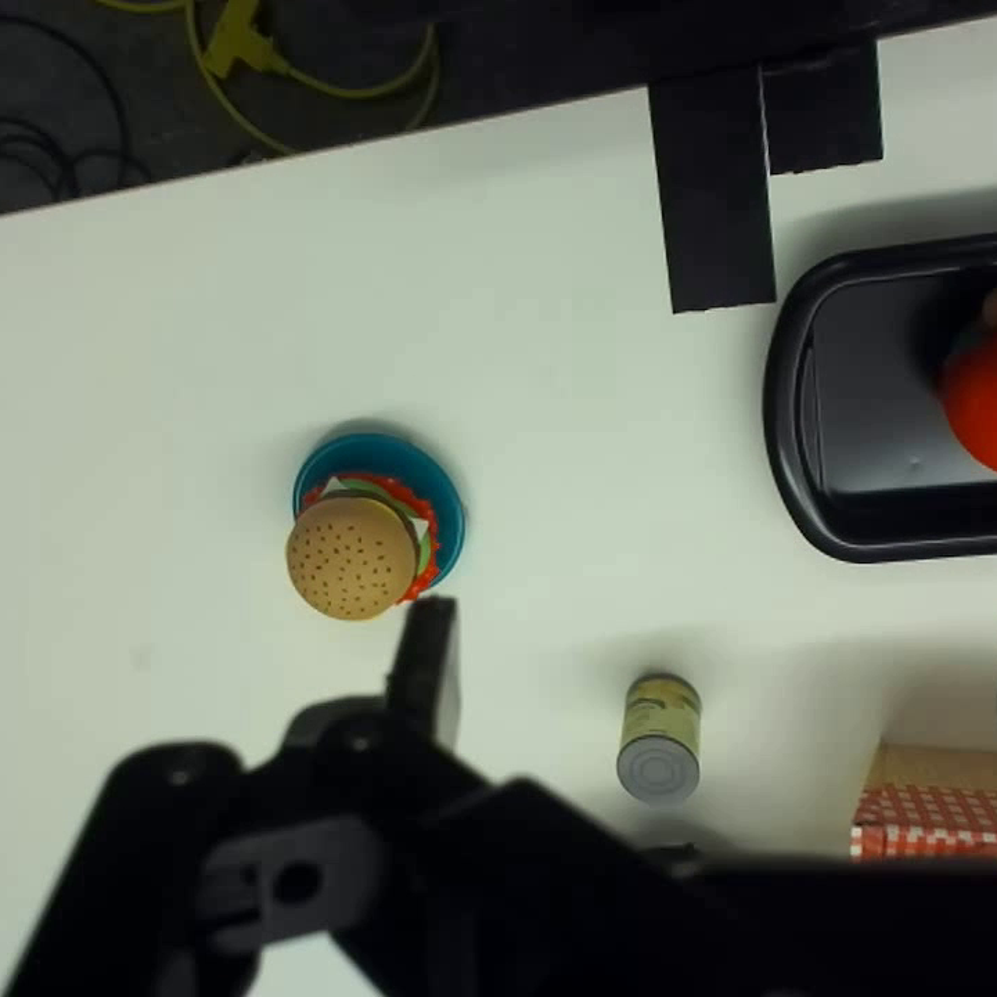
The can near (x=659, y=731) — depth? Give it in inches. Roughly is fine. 21
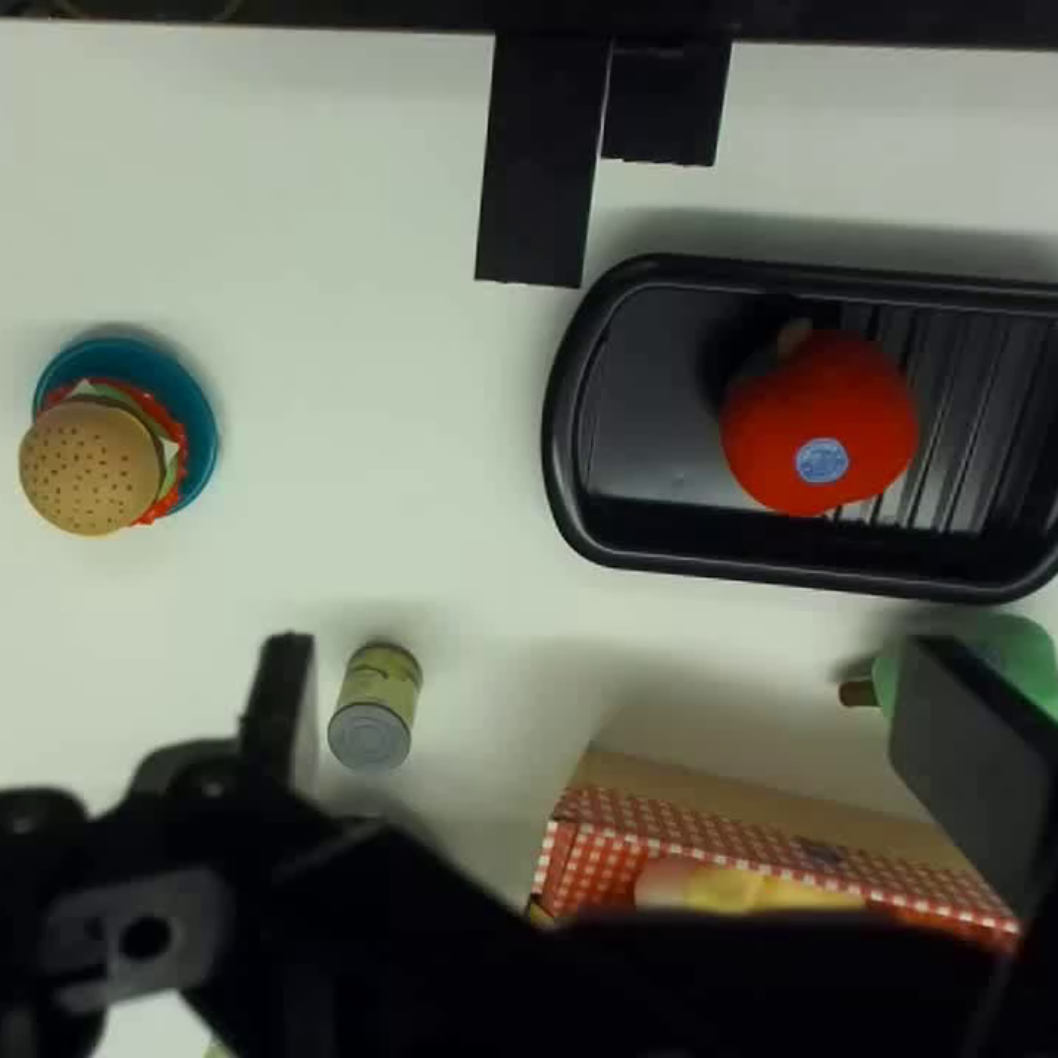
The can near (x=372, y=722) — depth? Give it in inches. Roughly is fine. 22
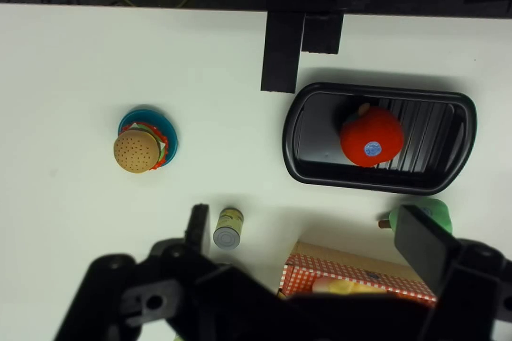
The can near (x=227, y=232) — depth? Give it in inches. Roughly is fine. 21
